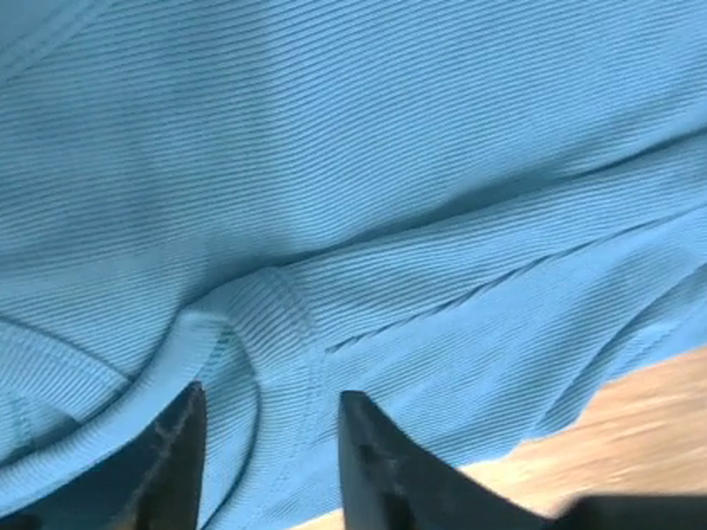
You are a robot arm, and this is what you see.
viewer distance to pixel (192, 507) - 12 centimetres
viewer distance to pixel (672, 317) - 24 centimetres
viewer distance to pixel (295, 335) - 18 centimetres
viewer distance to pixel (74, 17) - 13 centimetres
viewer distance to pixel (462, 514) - 7 centimetres
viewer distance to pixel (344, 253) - 18 centimetres
